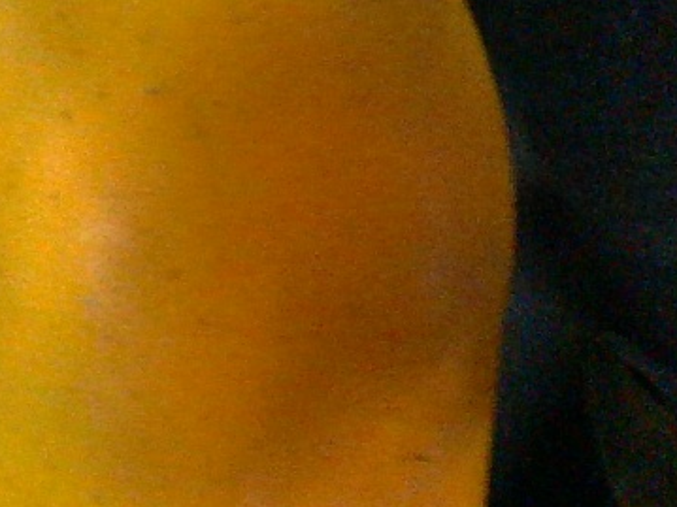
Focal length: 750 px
does the yellow-orange mango fall within 1.3 inches of gripper tips
Format: JSON
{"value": false}

